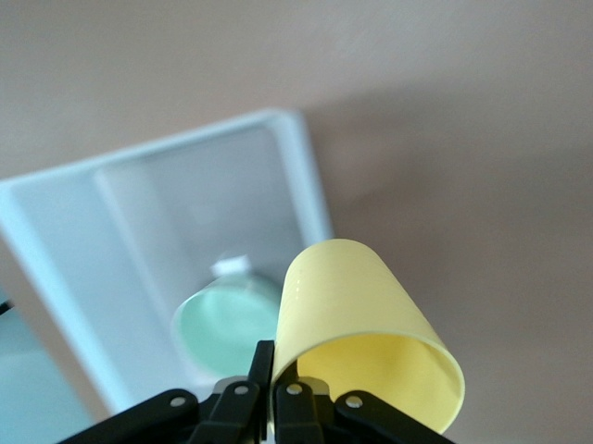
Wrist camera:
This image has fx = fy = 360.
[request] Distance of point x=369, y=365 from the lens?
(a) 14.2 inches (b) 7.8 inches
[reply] b
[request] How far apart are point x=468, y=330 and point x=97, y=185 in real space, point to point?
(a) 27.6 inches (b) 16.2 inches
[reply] b
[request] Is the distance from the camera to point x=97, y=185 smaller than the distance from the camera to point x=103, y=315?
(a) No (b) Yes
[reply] b
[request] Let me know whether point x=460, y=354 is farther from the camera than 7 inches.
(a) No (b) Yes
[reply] b
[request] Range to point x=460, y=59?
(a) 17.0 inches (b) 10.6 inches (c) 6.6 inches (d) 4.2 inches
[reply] b
